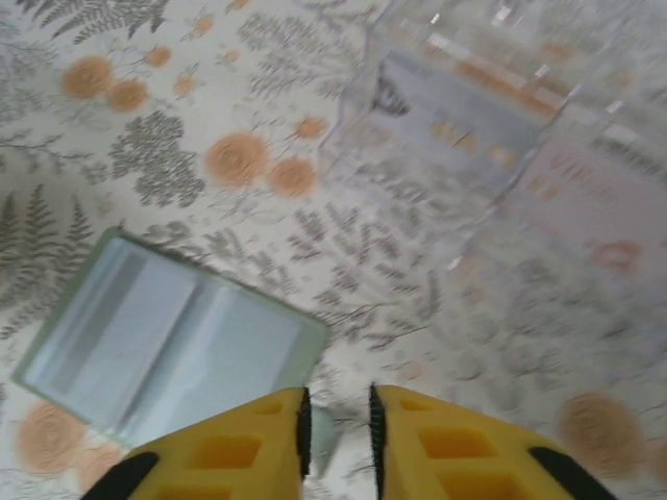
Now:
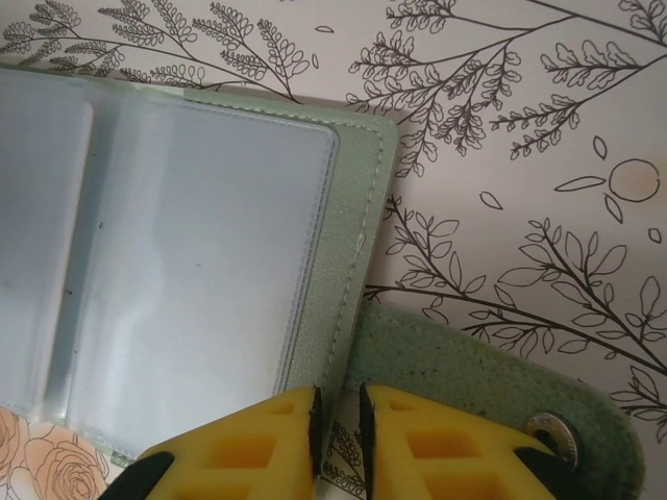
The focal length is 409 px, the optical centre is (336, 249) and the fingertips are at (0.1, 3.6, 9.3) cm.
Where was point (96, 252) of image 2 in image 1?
[174, 350]
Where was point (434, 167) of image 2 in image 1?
[338, 347]
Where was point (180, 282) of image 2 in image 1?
[214, 374]
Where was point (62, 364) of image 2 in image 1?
[136, 405]
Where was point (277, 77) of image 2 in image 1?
[282, 292]
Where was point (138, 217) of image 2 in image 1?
[201, 338]
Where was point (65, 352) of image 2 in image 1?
[140, 399]
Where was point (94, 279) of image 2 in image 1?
[168, 363]
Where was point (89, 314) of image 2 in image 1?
[160, 381]
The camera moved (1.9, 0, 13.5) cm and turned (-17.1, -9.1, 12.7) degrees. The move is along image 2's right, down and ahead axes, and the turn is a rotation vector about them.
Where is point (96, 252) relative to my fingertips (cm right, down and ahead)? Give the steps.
Same point in image 1: (174, 350)
Lens distortion: small
Without the rotation = (174, 350) rotated by (17.1, 9.1, -12.7) degrees = (260, 248)
Parallax in x = 260 - 96 = 164 px
Pixels from centre = 260 - 336 = -76 px
Depth = (focal length × move right - pixels from centre × move ahead) / parallax = (409 × 1.9 - (-76) × 13.5) / 164 = (777.1 - (-1026)) / 164 = 1803.1 / 164 = 11.0 cm
Right of the camera = (x - centre x) × depth / focal length = (96 - 336) × 11.0 / 409 = -6.5 cm
Down from the camera = (y - centre y) × depth / focal length = (252 - 249) × 11.0 / 409 = 0.1 cm
Offset = (right, down, depth) - fingertips = (-6.5, 0.1, 11.0) - (0.1, 3.6, 9.3) = (-6.6, -3.5, 1.7) cm
Would closing now pinch that exact spot? no
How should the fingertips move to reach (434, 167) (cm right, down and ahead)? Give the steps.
Same point in image 1: (338, 347)
Lens distortion: small
Without the rotation = (338, 347) rotated by (17.1, 9.1, -12.7) degrees = (411, 214)
Parallax in y = 214 - 167 = 47 px
Pixels from centre = 214 - 249 = -35 px
Depth = (focal length × move down - pixels from centre × move ahead) / parallax = (409 × 0 - (-35) × 13.5) / 47 = (0 - (-472.5)) / 47 = 472.5 / 47 = 10.1 cm
Right of the camera = (x - centre x) × depth / focal length = (434 - 336) × 10.1 / 409 = 2.4 cm
Down from the camera = (y - centre y) × depth / focal length = (167 - 249) × 10.1 / 409 = -2.0 cm
Offset = (right, down, depth) - fingertips = (2.4, -2.0, 10.1) - (0.1, 3.6, 9.3) = (2.3, -5.6, 0.8) cm
Would closing now pinch that exact spot? no
